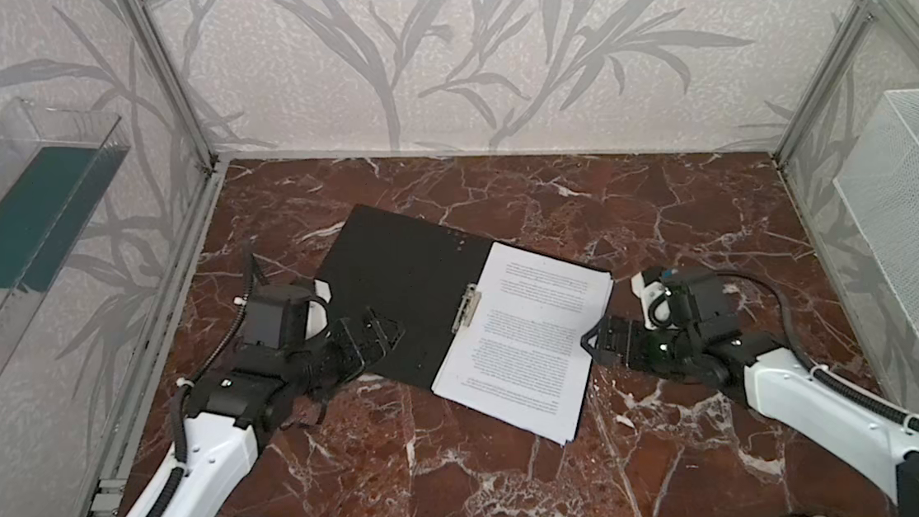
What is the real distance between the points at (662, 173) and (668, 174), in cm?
1.2
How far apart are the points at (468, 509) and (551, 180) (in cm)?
62.1
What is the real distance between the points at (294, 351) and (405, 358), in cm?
30.3
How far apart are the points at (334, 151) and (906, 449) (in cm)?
106.0
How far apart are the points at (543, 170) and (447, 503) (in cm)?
64.3
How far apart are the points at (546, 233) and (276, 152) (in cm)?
58.8
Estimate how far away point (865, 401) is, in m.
0.512
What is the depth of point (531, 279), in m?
1.046
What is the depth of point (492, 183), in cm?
119.8
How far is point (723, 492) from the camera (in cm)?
83.3
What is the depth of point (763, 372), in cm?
60.3
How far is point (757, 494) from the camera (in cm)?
82.9
